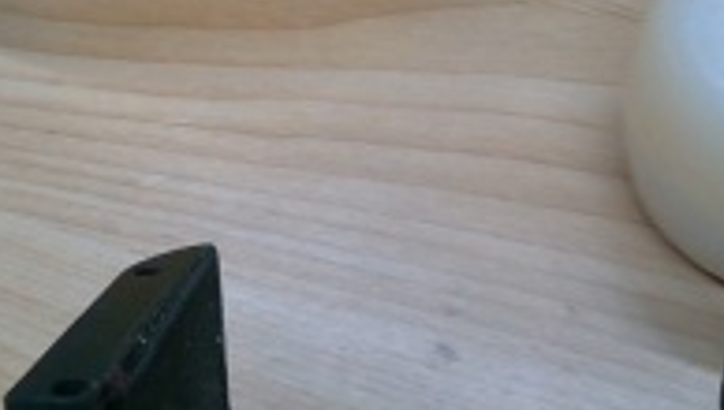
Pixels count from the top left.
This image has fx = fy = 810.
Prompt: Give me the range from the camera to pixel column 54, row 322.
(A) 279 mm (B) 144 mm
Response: B

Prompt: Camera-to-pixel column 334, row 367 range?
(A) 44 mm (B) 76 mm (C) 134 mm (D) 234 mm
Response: C

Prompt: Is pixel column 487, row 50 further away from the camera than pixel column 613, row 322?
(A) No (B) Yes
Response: B

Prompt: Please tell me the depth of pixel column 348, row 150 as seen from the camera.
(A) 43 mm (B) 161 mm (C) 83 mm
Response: B

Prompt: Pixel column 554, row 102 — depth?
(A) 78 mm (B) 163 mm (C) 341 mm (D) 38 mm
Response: B

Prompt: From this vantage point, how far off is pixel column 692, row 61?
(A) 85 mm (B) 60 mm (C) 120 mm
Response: C

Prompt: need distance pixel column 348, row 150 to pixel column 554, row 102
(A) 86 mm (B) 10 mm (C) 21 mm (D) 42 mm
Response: D

